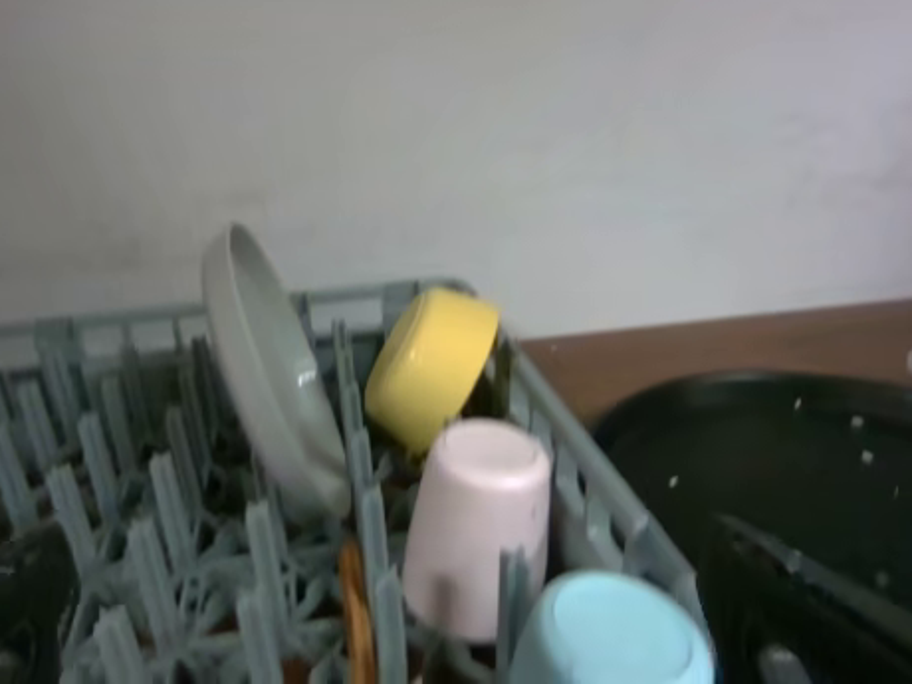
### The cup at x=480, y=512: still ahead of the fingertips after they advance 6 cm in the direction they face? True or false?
true

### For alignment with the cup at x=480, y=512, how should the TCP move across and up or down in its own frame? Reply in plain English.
Aligning the claw with the cup at x=480, y=512 in the tool frame takes 4.0 cm right and 12.9 cm down.

